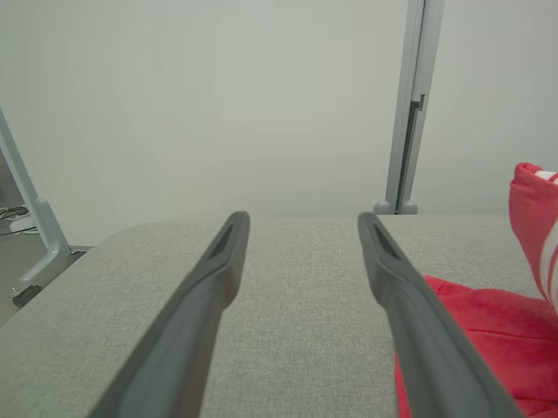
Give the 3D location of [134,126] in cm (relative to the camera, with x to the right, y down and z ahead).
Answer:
(-35.7, -20.8, 74.0)

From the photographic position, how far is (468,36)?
0.51m

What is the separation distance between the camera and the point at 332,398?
0.20m

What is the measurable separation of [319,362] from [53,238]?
3.413 ft

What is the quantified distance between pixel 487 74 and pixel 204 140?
0.66 metres

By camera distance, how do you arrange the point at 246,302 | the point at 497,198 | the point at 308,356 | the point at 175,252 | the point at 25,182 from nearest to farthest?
the point at 308,356 → the point at 246,302 → the point at 175,252 → the point at 497,198 → the point at 25,182

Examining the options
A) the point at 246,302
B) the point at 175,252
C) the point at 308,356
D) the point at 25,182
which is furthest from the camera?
the point at 25,182

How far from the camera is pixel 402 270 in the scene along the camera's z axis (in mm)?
73

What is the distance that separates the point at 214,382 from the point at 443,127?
0.65 metres

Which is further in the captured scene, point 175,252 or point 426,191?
point 426,191

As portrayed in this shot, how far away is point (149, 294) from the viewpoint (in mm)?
317

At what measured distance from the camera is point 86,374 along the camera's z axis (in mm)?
241

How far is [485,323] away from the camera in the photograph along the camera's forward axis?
212 mm

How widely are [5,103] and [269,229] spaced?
835 mm

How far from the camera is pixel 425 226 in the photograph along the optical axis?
1.242 ft

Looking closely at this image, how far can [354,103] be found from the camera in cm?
61.5

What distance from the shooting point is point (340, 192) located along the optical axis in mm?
727

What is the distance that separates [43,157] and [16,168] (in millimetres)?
104

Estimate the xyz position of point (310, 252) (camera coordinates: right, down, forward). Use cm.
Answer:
(4.0, 5.3, 35.0)

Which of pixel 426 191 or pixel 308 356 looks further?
pixel 426 191

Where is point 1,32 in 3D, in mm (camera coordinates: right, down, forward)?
(-643, -409, 672)

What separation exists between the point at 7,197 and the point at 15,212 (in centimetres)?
16.5
